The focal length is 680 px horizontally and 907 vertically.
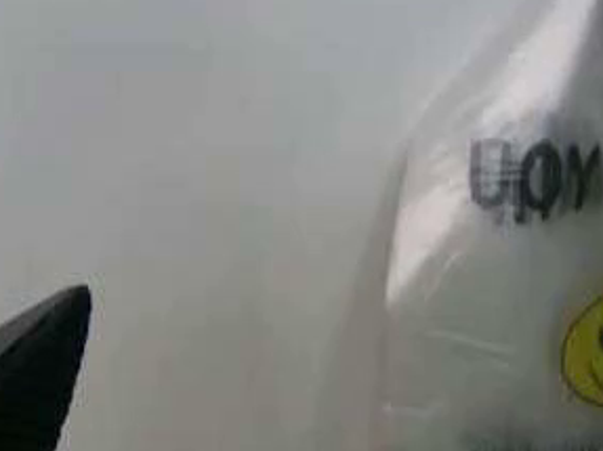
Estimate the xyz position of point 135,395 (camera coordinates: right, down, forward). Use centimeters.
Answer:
(-11.6, 8.9, 46.8)

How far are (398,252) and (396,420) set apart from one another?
7.9cm

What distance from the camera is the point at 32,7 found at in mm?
425

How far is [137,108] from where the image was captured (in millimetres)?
438

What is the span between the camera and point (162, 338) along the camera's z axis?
463 millimetres

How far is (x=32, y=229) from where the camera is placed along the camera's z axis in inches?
17.57

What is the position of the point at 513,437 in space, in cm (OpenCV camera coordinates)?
(13.5, 10.1, 42.4)

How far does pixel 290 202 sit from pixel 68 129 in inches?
5.76

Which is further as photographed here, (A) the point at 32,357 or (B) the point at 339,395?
(B) the point at 339,395

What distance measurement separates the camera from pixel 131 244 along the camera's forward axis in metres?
0.452

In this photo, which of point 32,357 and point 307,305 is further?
point 307,305

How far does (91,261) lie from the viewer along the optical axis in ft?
1.483

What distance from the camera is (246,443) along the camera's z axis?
47.9 centimetres

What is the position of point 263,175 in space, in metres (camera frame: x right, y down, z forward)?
(-0.025, -0.024, 0.449)

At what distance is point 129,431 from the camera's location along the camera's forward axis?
0.472 meters

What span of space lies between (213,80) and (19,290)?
0.167 meters

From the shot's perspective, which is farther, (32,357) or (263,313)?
(263,313)

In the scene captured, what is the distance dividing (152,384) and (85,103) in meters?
0.148

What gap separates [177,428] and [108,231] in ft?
0.376

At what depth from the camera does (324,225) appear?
0.457 meters

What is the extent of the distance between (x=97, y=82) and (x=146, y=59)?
0.106 ft
